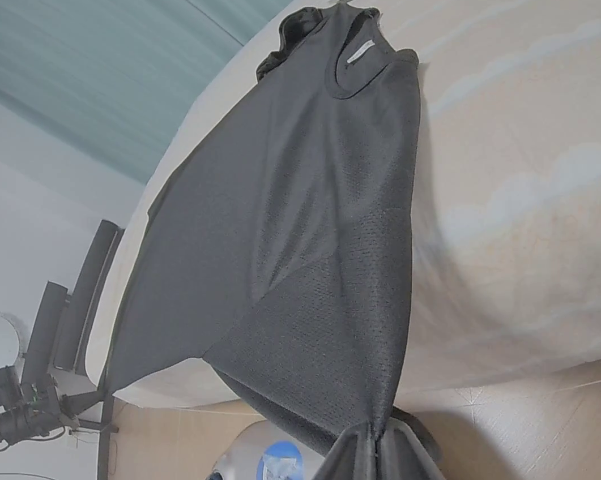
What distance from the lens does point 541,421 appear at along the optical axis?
0.280m

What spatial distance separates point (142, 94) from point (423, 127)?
91.01 inches

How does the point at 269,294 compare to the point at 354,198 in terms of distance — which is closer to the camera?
the point at 354,198

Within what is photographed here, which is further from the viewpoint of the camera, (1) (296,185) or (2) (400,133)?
(1) (296,185)

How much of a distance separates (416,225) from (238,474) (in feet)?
1.469

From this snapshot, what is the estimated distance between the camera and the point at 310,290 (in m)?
0.147

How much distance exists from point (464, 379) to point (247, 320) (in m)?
0.170

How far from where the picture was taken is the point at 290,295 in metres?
0.161

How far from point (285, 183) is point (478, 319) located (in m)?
0.164

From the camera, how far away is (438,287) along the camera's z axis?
0.407 ft

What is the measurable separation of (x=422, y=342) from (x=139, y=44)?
2213 millimetres

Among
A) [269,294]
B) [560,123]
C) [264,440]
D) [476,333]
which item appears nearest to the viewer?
[560,123]

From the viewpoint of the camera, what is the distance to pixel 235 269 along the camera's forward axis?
0.239m

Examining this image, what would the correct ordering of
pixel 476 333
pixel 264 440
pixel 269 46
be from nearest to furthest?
pixel 476 333 < pixel 264 440 < pixel 269 46

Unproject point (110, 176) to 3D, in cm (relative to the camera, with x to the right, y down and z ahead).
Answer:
(-171.2, -58.5, 247.2)

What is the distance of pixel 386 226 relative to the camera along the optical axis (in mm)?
121

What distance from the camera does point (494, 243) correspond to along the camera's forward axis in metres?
0.104

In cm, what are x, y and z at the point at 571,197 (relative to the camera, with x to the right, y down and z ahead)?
(10.3, -2.0, 8.3)

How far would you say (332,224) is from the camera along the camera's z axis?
0.154 meters

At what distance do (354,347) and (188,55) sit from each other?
81.05 inches

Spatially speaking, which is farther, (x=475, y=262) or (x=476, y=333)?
(x=476, y=333)

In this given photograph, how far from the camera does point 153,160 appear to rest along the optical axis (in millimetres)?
2427

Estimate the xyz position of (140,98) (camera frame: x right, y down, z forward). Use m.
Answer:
(-1.147, -0.990, 1.914)
